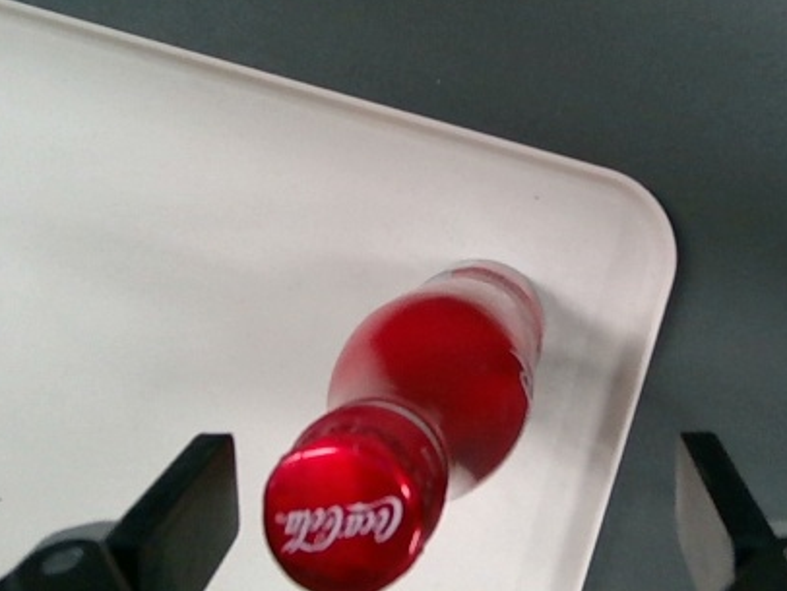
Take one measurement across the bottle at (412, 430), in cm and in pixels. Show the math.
Actual size ~ 4.3 cm
Edge pixels: (330, 383), (488, 474)
Size in the image = sqrt((488 - 330)**2 + (474 - 383)**2) = 182 px
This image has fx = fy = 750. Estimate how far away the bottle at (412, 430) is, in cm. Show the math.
Depth = focal length * actual size / size in the image = 750 * 4.3 / 182 = 17.7 cm
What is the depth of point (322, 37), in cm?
31.0
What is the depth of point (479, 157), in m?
0.304
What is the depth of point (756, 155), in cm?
29.7
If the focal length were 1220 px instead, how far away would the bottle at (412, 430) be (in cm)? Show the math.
Depth = focal length * actual size / size in the image = 1220 * 4.3 / 182 = 28.8 cm
